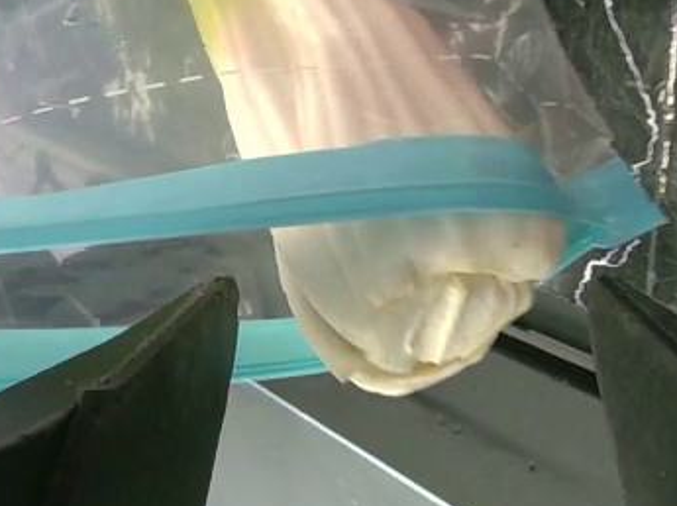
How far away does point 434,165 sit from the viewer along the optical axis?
143mm

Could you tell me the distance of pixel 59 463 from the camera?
82 millimetres

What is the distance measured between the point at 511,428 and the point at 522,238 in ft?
0.74

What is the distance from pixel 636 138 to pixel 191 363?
175 mm

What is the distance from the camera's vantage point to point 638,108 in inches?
9.23

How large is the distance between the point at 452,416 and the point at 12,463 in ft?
1.07

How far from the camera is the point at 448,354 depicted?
16.4 cm

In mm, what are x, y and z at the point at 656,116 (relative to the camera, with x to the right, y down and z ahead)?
(100, -43, 231)

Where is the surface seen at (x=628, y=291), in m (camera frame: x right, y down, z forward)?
(0.051, 0.007, 0.130)

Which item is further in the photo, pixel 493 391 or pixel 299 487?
pixel 299 487

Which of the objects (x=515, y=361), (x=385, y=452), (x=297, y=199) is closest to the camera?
(x=297, y=199)

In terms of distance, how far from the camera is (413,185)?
0.462ft

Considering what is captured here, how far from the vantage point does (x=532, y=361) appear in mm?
329

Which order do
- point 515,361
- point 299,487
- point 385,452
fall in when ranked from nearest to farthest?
point 515,361, point 385,452, point 299,487

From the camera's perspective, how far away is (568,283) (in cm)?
29.2

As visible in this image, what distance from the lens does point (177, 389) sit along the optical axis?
0.12 metres

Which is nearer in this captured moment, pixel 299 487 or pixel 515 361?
pixel 515 361

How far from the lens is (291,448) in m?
0.54

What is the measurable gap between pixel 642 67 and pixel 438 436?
23.4cm

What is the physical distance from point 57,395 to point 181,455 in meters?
0.03

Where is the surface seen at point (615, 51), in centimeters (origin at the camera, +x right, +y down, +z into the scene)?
(8.7, -6.3, 23.1)
